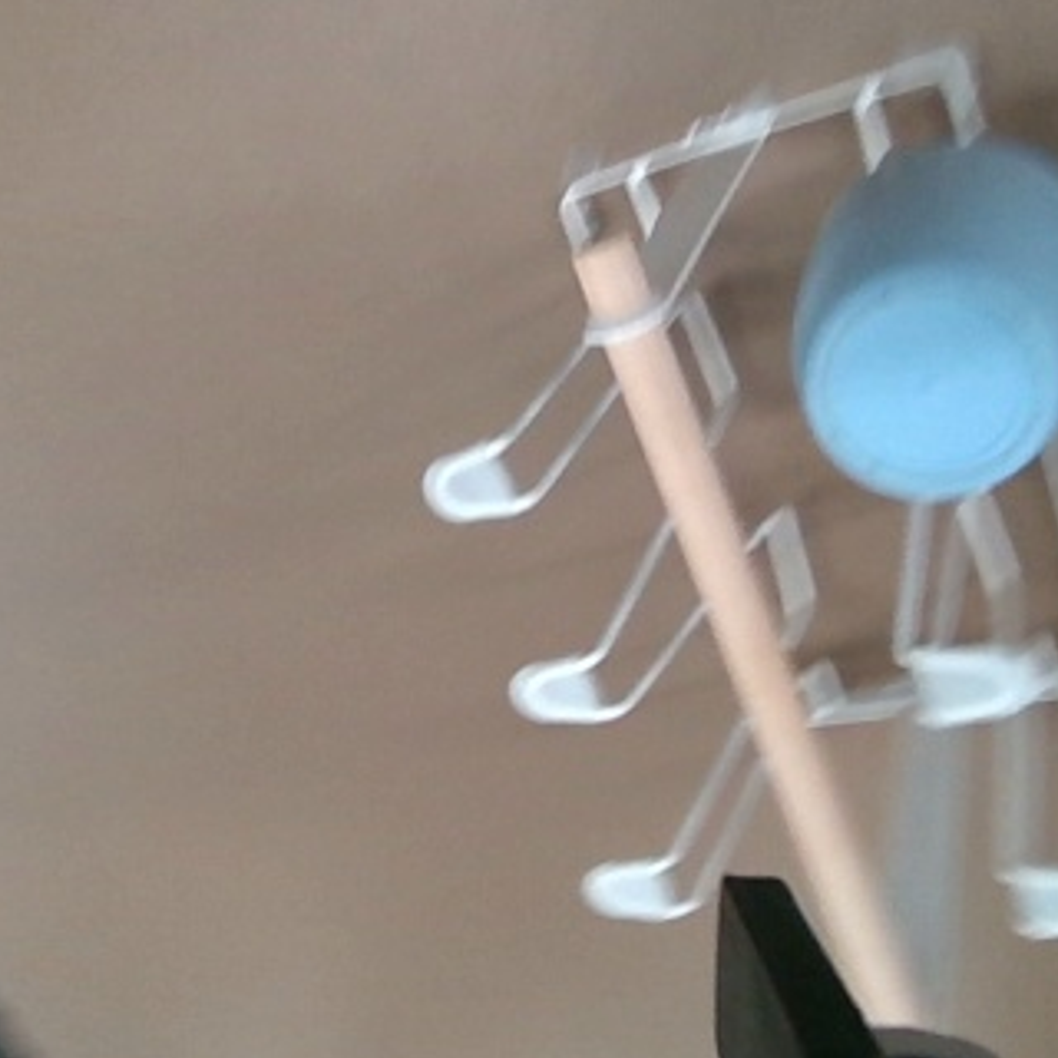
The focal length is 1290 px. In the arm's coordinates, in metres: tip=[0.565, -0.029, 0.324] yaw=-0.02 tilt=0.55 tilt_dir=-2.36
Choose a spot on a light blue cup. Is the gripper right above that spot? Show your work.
Light blue cup: pixel (950, 319)
Going straight down, the gripper lands at: (638, 453)
Gap right in the picture ≈ 0.060 m
Gap up in the picture ≈ 0.038 m
Picture right, in the arm's axes = (cos(yaw), sin(yaw)) = (cos(-0.02), sin(-0.02)) = (1.000, -0.020)
Picture up, in the arm's axes = (-sin(yaw), cos(yaw)) = (0.020, 1.000)
Move = gap right × picture right + gap up × picture up = 0.060 × (1.000, -0.020) + 0.038 × (0.020, 1.000) = (0.061, 0.037) m
Target = tip + move = (0.565, -0.029) + (0.061, 0.037) = (0.626, 0.008) m
Distance to move = √(0.061² + 0.037²) = 0.071 m
Lined up (within 0.02 m)? 0.071 ≥ 0.02, so no
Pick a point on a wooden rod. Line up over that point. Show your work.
Wooden rod: pixel (613, 272)
Going straight down, the gripper lands at: (638, 453)
Gap right in the picture ≈ -0.008 m
Gap up in the picture ≈ 0.043 m
Picture right, in the arm's axes = (cos(yaw), sin(yaw)) = (cos(-0.02), sin(-0.02)) = (1.000, -0.020)
Picture up, in the arm's axes = (-sin(yaw), cos(yaw)) = (0.020, 1.000)
Move = gap right × picture right + gap up × picture up = -0.008 × (1.000, -0.020) + 0.043 × (0.020, 1.000) = (-0.007, 0.043) m
Target = tip + move = (0.565, -0.029) + (-0.007, 0.043) = (0.558, 0.014) m
Distance to move = √((-0.007)² + 0.043²) = 0.044 m
Lined up before the move (within 0.02 m)? 0.044 ≥ 0.02, so no
